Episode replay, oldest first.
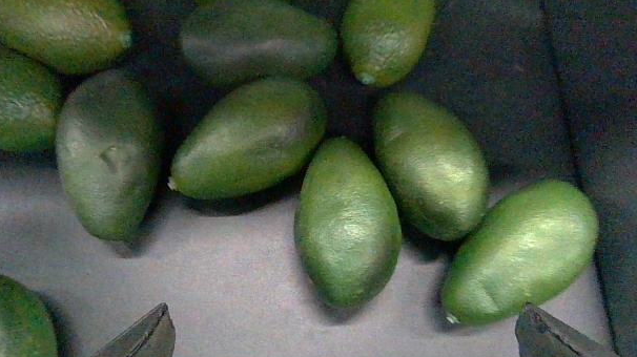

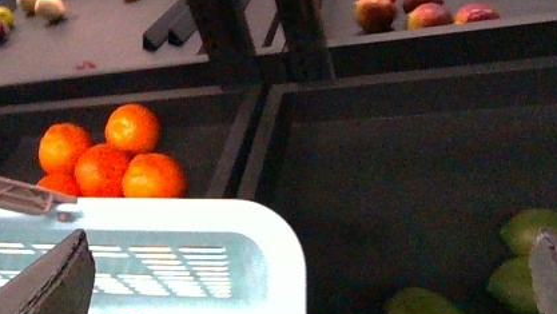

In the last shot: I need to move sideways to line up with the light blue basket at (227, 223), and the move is 2.3 cm to the left.
